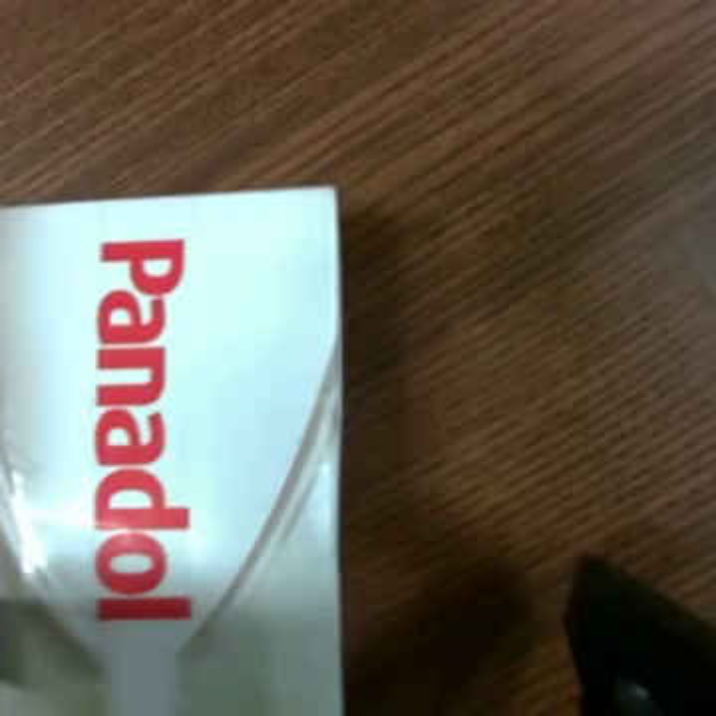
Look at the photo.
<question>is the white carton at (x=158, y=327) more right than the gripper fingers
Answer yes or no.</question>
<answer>no</answer>
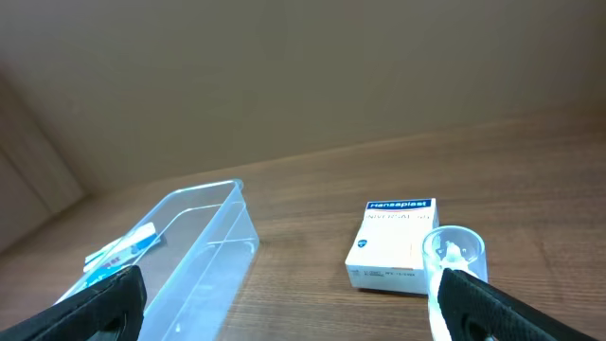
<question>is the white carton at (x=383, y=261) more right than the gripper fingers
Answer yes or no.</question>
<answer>yes</answer>
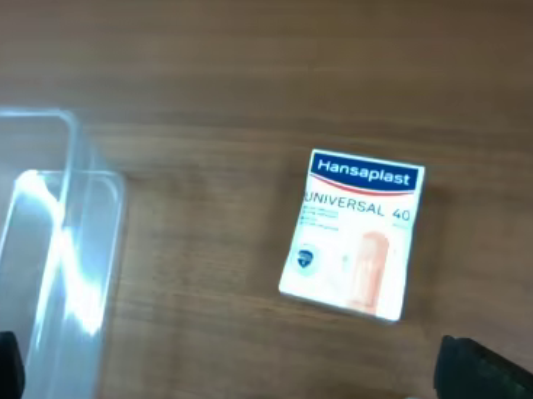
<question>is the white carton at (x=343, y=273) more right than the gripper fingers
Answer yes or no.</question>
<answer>yes</answer>
